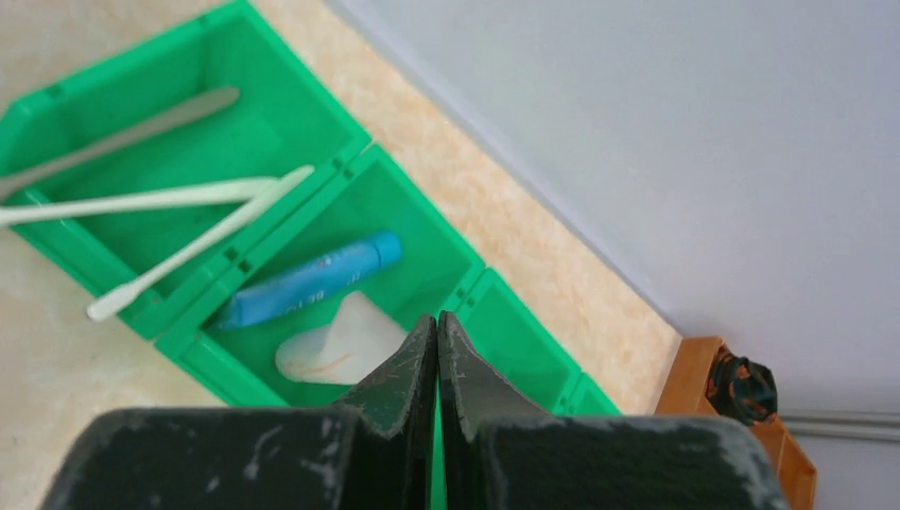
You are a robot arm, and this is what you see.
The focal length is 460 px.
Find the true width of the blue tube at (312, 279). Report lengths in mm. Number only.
27
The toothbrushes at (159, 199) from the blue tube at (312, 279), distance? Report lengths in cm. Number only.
10.4
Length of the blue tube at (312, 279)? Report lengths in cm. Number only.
14.0
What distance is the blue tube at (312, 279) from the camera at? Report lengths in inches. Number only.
12.5
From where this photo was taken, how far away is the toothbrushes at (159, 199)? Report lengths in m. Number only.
0.271
